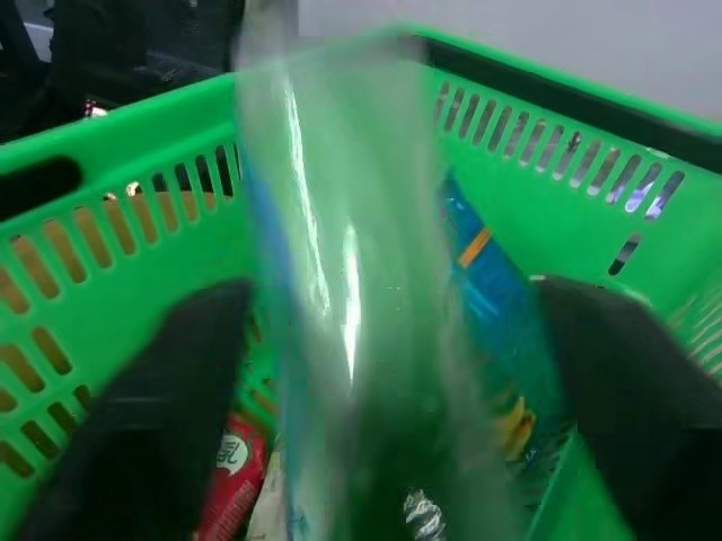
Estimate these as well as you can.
**Question:** What's the depth of the spot at [55, 218] in this frame?
Options: 96 mm | 56 mm | 164 mm
**Answer:** 164 mm

**Question:** From where the camera is, is the spot at [470, 59] the more distant one compared to the spot at [701, 464]?
Options: Yes | No
**Answer:** Yes

**Question:** What's the depth to the spot at [12, 290]?
Options: 160 mm | 311 mm
**Answer:** 160 mm

**Question:** Who is nearer to the camera, the spot at [460, 143] or the spot at [668, 141]?
Options: the spot at [460, 143] | the spot at [668, 141]
**Answer:** the spot at [668, 141]

**Question:** Based on this photo, what's the distance between the spot at [470, 59] and the spot at [701, 464]?
Options: 427 mm | 287 mm
**Answer:** 287 mm

**Question:** Find out if the spot at [146, 202] is farther than 470 mm from the camera
Options: Yes | No
**Answer:** No

